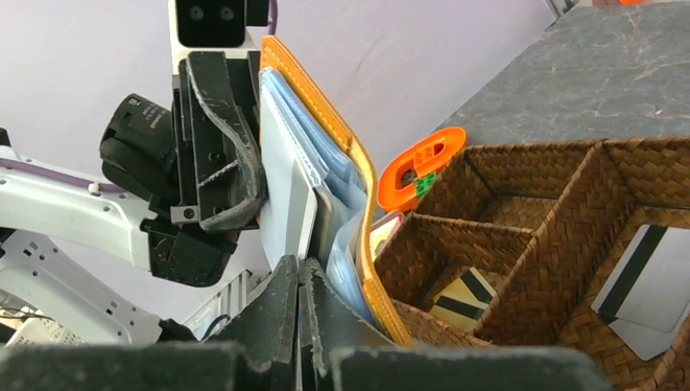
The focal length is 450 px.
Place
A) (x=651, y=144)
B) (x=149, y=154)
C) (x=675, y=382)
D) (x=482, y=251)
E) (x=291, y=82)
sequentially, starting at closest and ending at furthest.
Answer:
(x=291, y=82)
(x=675, y=382)
(x=149, y=154)
(x=651, y=144)
(x=482, y=251)

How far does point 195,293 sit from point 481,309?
0.603 m

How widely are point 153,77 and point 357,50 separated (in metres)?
0.331

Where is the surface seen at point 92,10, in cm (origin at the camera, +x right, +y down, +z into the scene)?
(-37.5, -27.4, 64.4)

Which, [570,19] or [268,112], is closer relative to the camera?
[268,112]

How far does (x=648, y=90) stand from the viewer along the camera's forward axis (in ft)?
1.621

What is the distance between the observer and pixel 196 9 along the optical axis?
10.35 inches

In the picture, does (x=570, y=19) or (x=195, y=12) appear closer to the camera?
(x=195, y=12)

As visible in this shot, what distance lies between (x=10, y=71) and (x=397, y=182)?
0.604 m

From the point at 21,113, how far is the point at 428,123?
675 millimetres

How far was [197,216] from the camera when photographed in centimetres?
24.6

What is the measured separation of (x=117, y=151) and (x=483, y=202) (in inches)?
14.98

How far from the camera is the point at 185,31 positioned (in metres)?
0.268

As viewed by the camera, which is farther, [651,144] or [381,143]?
[381,143]

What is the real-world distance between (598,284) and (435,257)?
0.158 m

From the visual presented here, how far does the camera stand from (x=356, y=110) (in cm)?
79.0

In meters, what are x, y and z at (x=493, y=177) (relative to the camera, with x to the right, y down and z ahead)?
(0.157, -0.019, 0.498)

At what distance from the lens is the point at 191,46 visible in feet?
0.897

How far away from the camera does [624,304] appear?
1.128 feet

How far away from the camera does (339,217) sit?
0.399 feet

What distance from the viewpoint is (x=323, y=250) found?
0.414 ft

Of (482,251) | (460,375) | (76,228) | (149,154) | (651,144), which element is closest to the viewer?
(460,375)

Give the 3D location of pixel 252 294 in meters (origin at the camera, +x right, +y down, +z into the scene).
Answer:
(-0.166, 0.176, 0.787)
